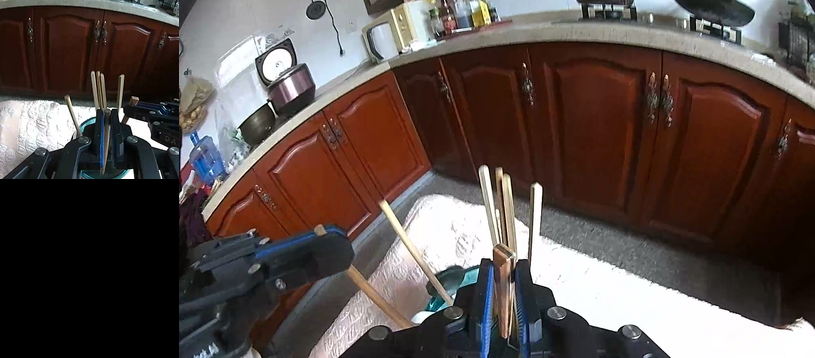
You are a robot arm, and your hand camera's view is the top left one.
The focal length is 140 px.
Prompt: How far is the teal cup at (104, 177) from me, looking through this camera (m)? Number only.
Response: 0.20

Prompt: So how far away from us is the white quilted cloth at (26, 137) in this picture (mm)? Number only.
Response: 317

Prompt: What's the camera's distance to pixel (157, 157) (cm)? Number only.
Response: 7

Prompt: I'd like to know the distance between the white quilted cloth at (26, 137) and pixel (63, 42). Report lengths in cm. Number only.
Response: 61

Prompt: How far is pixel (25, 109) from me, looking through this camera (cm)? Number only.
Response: 35

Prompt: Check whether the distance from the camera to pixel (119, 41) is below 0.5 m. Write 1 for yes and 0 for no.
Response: 0

